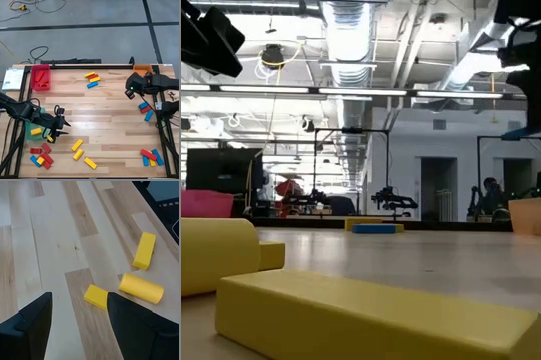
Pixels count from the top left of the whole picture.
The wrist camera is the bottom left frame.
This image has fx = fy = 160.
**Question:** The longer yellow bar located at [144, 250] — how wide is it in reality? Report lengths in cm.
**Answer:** ~2.7 centimeters

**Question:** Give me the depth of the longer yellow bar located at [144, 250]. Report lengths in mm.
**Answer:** ~289 millimeters

